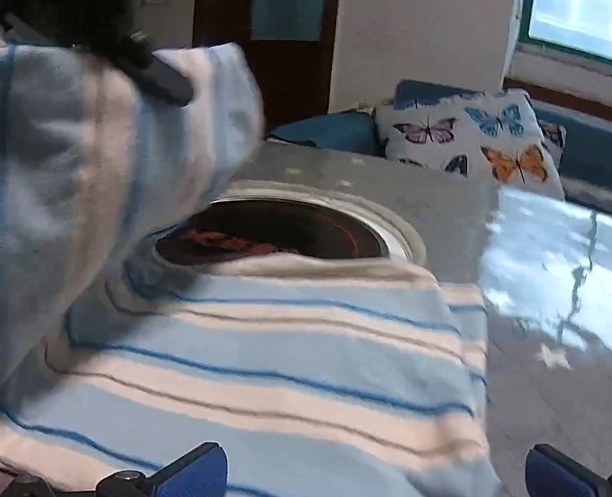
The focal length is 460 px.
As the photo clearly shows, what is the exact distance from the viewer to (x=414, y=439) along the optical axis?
6.59 inches

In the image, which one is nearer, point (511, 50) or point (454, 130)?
point (454, 130)

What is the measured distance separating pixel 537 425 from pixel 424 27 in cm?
199.4

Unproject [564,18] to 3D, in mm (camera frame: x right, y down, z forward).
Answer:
(1311, -1333, 2019)

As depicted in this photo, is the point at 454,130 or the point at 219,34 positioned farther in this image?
the point at 219,34

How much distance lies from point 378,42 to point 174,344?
2.003 metres

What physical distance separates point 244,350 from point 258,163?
39.2 centimetres

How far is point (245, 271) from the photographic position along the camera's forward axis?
31.0 centimetres

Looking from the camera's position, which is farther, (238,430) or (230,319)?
(230,319)

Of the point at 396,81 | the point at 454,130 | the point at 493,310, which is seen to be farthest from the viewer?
the point at 396,81

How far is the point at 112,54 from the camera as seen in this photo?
15.9cm

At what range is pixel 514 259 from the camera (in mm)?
357

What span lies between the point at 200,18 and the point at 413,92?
4.187 feet

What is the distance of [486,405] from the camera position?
0.203 metres

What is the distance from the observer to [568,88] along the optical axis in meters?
2.005

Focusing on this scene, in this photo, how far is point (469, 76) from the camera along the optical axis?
1.826 m

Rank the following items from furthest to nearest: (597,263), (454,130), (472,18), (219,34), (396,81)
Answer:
(219,34) > (396,81) > (472,18) > (454,130) > (597,263)

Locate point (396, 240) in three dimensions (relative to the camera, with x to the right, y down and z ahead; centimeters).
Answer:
(7.5, -0.7, 38.2)

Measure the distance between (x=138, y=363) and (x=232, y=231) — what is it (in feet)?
0.618

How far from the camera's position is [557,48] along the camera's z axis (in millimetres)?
2077

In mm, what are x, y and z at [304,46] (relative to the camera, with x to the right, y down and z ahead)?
(-37, -1060, 2268)

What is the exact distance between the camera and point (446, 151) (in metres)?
1.458

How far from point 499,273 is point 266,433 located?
0.233 m
